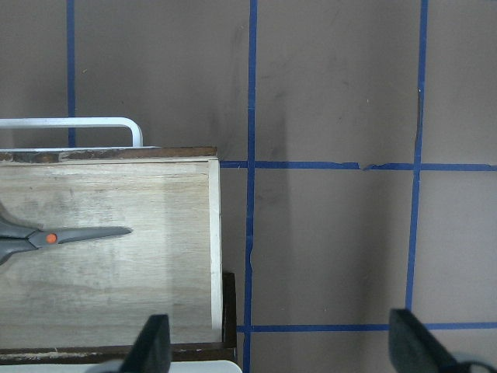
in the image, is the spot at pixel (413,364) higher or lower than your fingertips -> lower
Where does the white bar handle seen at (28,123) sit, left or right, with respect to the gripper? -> left
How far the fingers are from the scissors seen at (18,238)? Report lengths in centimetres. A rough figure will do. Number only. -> 34
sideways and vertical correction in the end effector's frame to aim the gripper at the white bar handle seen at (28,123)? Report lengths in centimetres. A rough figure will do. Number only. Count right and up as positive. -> -23, 10
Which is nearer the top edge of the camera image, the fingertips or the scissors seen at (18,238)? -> the scissors seen at (18,238)
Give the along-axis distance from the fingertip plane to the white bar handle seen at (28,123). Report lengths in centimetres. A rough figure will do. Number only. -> 20
